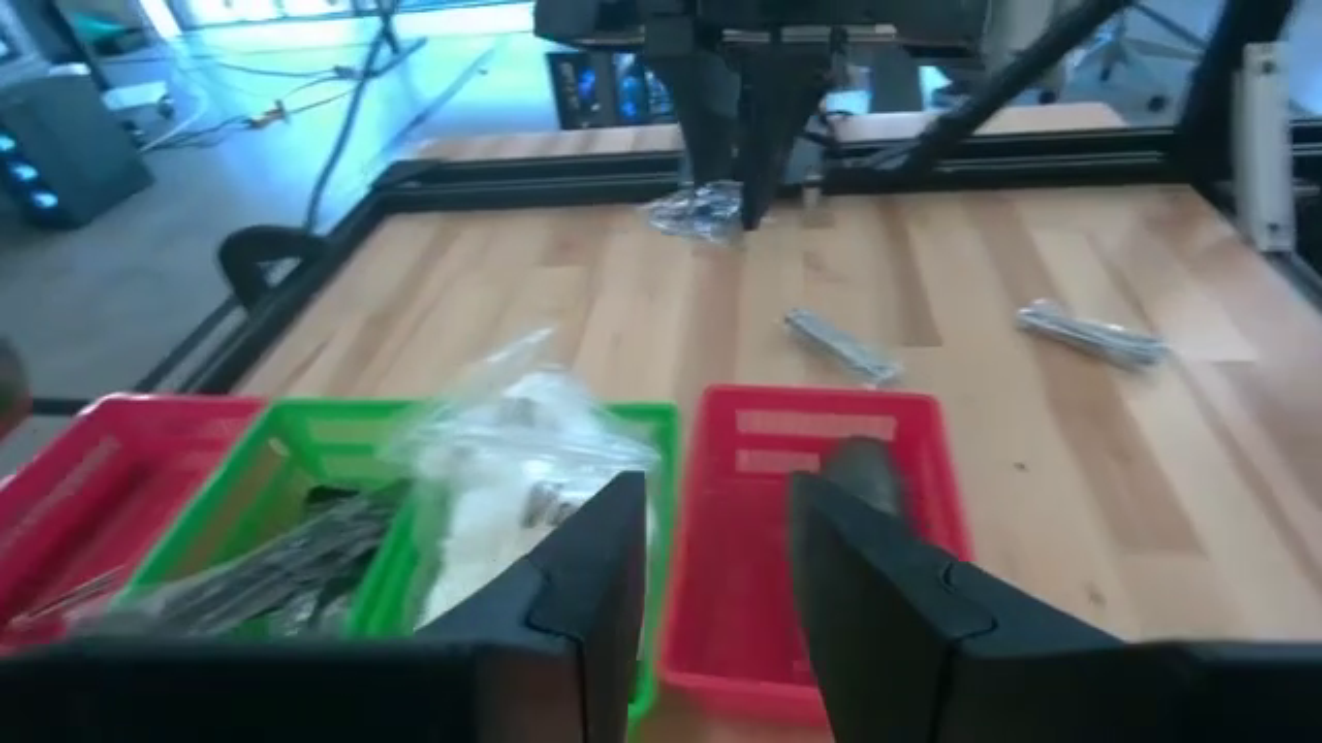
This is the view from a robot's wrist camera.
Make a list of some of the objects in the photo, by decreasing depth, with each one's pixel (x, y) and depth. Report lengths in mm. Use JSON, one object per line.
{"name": "black computer tower", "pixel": [65, 159], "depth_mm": 2916}
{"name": "bundle of zip ties", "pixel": [1114, 343], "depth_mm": 399}
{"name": "green plastic bin", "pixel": [298, 444], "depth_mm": 377}
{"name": "red plastic bin", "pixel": [89, 506], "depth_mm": 376}
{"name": "red plastic bin", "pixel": [734, 642], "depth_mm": 295}

